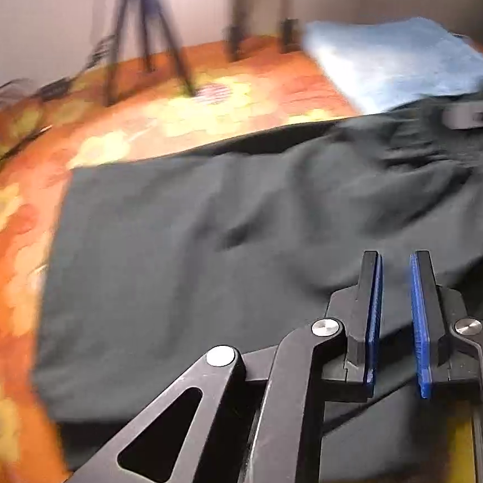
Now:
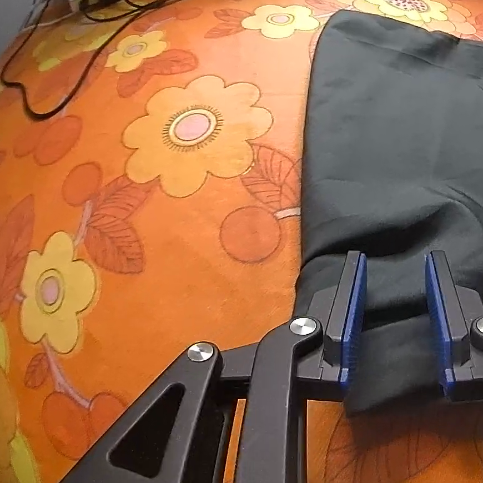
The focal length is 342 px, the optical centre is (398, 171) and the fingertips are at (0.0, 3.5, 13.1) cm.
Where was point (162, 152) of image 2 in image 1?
[29, 308]
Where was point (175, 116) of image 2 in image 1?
[31, 274]
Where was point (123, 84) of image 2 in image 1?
out of view
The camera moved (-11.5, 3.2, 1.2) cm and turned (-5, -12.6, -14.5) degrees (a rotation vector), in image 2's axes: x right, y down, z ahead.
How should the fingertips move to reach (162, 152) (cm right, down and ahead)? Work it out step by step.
Match in image 1: (29, 308)
Lens distortion: too large to triangulate
Estimated depth ≈ 16.9 cm
Right of the camera ≈ -14.1 cm
Down from the camera ≈ -1.1 cm
Offset = (right, down, depth) − fingertips = (-14.1, -1.1, 16.9) − (0.0, 3.5, 13.1) = (-14.1, -4.6, 3.8) cm
Between the fingers? no
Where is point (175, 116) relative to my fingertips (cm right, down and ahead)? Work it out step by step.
Match in image 1: (31, 274)
Lens distortion: too large to triangulate
Estimated depth ≈ 18.9 cm
Right of the camera ≈ -14.7 cm
Down from the camera ≈ -3.6 cm
Offset = (right, down, depth) − fingertips = (-14.7, -3.6, 18.9) − (0.0, 3.5, 13.1) = (-14.7, -7.1, 5.8) cm
Between the fingers? no
